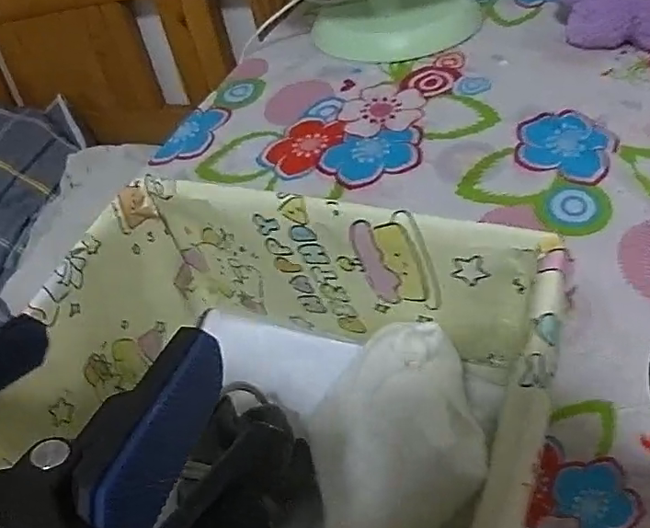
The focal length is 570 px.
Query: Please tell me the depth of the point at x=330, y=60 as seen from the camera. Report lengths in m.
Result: 0.506
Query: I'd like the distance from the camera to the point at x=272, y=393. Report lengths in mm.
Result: 272
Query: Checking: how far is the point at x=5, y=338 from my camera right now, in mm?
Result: 159
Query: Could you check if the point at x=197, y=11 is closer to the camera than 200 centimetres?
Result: yep
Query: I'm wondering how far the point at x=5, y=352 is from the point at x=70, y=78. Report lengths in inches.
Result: 34.7
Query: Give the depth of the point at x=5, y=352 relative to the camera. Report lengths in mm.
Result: 159
